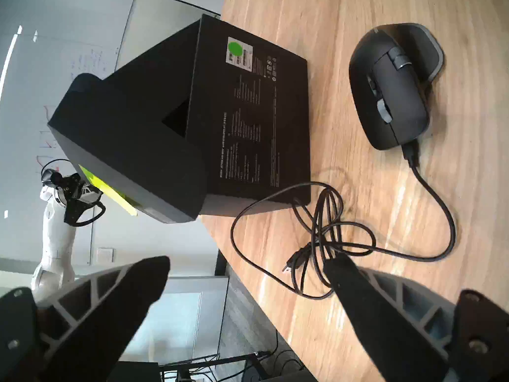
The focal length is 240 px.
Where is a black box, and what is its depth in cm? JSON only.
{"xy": [199, 127], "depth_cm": 23.6}
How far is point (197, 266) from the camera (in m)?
2.273
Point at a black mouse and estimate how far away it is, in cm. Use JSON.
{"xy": [396, 59], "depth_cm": 15.6}
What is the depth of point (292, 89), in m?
0.298
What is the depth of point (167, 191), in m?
0.217
